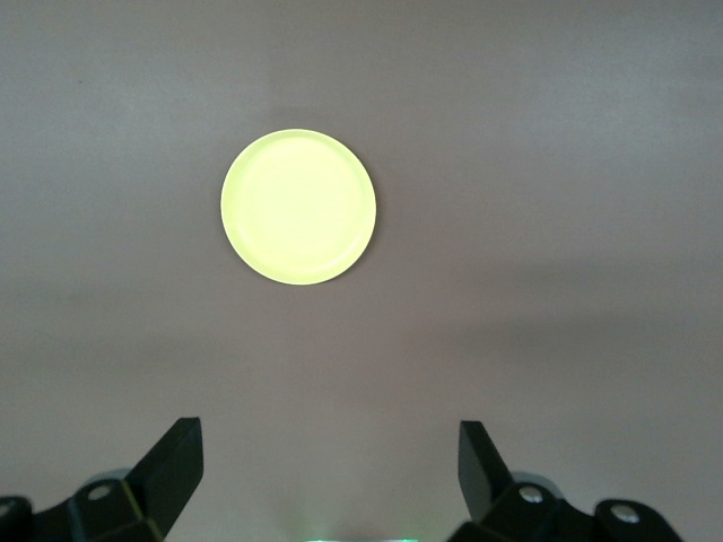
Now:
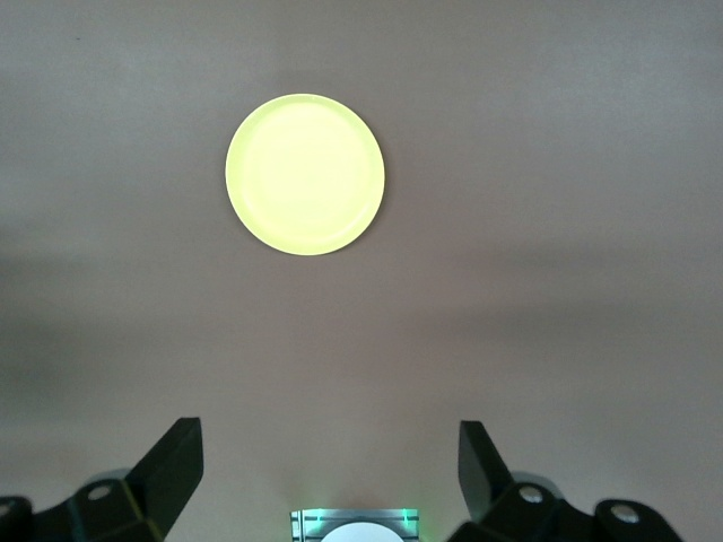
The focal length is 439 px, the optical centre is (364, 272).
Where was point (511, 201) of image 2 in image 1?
[501, 228]
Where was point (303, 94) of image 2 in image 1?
[295, 129]
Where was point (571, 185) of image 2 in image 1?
[559, 211]
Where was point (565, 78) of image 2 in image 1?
[549, 109]
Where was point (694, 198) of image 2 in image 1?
[681, 221]
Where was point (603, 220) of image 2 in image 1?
[593, 244]
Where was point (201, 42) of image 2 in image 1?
[197, 82]
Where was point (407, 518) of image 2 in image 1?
out of view
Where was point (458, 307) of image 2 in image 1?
[452, 333]
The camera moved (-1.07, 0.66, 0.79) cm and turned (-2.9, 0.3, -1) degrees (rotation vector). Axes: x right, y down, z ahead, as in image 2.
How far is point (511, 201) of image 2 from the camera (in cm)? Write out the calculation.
Match in image 1: (501, 228)
Lens distortion: small
Without the rotation = (501, 228) rotated by (2.9, -0.3, 1) degrees = (500, 208)
Parallax in x = 500 − 511 = -11 px
Pixels from centre = 500 − 364 = 136 px
Depth = (focal length × move right − pixels from centre × move ahead) / parallax = (439 × (-1.07) − 136 × 0.79) / (-11) = (-469.73 − 107.44) / (-11) = -577.17 / (-11) = 52.5 cm
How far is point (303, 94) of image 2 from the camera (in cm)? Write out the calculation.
Match in image 1: (295, 129)
Lens distortion: small
Without the rotation = (295, 129) rotated by (2.9, -0.3, 1) degrees = (294, 103)
Parallax in x = 294 − 303 = -9 px, too small to triangulate
Depth ≈ 48.6 cm
